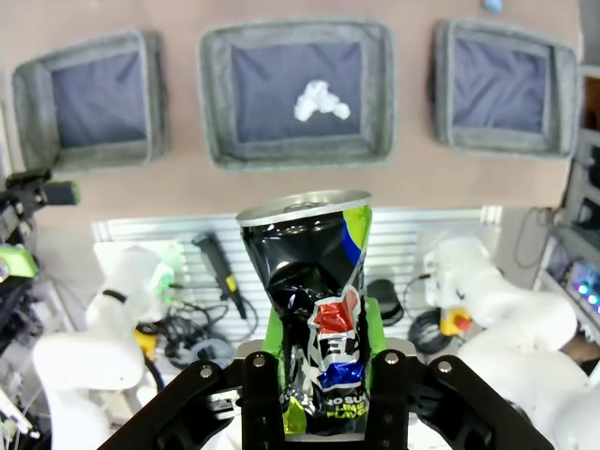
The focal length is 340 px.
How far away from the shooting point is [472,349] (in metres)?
0.528

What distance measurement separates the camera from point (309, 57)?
0.499 meters

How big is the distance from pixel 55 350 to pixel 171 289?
0.361 metres

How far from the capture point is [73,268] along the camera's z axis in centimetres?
172.9

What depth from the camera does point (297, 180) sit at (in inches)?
23.61

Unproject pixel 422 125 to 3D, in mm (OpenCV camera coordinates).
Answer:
(217, -190, 554)

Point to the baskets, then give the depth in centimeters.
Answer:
[295, 155], 56.9 centimeters

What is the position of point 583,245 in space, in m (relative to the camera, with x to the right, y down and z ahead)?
(1.500, 0.060, 1.353)

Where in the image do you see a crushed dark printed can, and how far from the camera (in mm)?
[314,281], 114 mm

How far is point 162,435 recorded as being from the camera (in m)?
0.079

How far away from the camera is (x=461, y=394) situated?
8.4 centimetres

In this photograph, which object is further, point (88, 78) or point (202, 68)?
point (88, 78)

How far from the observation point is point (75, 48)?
421 mm

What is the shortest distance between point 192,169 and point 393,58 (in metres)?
0.382

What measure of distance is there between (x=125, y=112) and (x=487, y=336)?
2.469 feet

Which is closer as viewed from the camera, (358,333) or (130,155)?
(358,333)

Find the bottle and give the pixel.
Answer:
(492, 5)

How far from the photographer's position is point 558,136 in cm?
50.6

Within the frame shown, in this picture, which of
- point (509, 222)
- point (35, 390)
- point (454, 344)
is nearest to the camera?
point (454, 344)

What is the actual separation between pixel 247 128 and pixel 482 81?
0.425 meters
